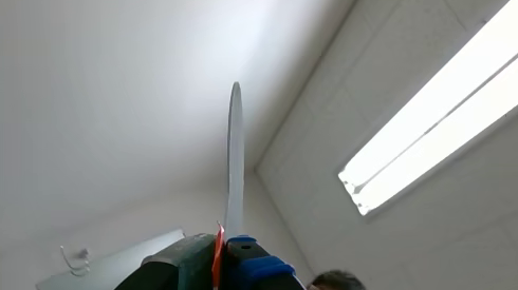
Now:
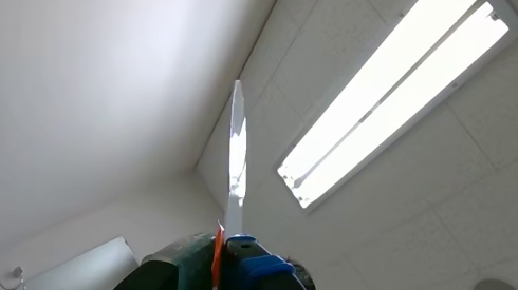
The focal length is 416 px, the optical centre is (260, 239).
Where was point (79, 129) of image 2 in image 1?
[154, 121]
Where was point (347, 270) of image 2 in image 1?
[402, 281]
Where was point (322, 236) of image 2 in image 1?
[379, 244]
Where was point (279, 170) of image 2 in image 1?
[340, 175]
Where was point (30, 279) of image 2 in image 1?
[94, 262]
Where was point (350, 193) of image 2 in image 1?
[412, 202]
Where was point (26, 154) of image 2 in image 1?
[105, 142]
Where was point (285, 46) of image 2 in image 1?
[359, 51]
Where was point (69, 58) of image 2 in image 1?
[153, 53]
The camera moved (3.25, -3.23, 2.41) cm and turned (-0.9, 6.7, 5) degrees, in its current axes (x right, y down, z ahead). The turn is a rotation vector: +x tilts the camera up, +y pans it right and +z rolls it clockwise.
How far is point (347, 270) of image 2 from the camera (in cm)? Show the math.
In image 1: (402, 281)
Lens distortion: small
With the camera's turn undone = (402, 281) rotated by (0.9, -6.7, -5) degrees = (352, 263)
Parallax in y = 263 - 270 = -7 px, too small to triangulate
Depth ≈ 198.4 cm
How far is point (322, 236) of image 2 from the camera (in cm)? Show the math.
In image 1: (379, 244)
Lens distortion: small
With the camera's turn undone = (379, 244) rotated by (0.9, -6.7, -5) degrees = (328, 229)
Parallax in y = 229 - 236 = -7 px, too small to triangulate
Depth ≈ 199.8 cm
